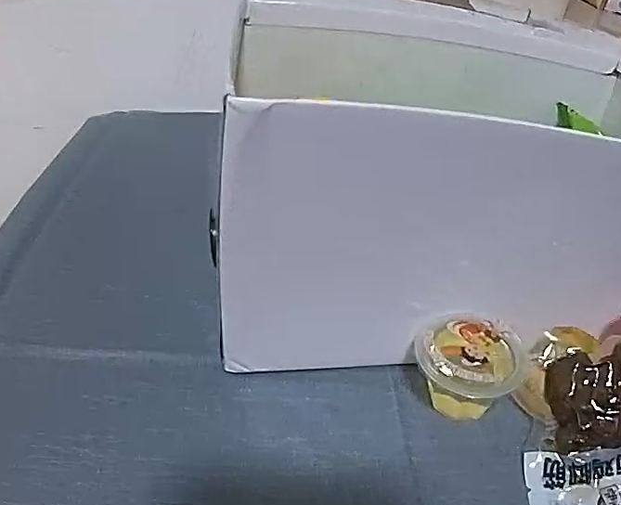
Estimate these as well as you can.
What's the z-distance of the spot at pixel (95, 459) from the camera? 201 mm
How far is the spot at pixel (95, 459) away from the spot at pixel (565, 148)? 211 mm
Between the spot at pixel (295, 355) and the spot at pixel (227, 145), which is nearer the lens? the spot at pixel (227, 145)
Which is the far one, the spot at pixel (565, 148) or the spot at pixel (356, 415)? the spot at pixel (356, 415)
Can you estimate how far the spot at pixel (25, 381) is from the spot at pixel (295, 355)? 125 mm
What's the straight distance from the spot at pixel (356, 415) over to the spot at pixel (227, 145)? 119 mm
